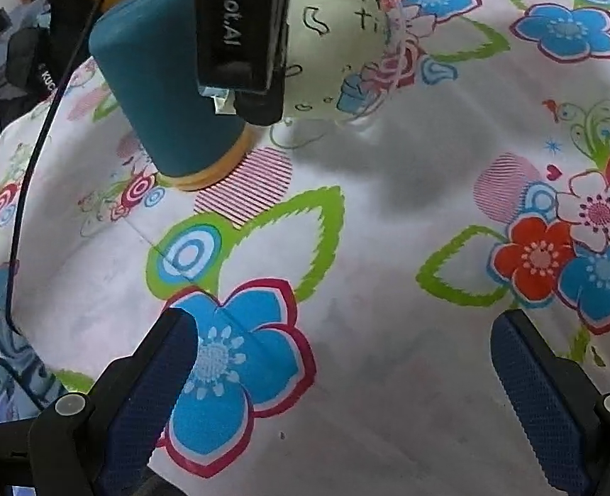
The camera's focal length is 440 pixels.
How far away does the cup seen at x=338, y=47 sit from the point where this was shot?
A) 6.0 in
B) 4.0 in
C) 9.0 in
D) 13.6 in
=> A
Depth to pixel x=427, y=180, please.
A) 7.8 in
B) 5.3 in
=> A
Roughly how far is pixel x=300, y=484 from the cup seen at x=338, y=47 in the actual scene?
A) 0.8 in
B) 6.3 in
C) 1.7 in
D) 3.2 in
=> B
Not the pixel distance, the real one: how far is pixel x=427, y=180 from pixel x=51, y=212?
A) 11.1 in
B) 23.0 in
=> A
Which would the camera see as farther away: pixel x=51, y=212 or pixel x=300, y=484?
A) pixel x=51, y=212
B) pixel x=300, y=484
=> A
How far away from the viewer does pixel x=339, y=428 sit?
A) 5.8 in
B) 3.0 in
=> A
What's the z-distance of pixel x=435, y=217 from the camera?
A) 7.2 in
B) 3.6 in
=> A
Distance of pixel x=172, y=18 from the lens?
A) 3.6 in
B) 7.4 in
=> B
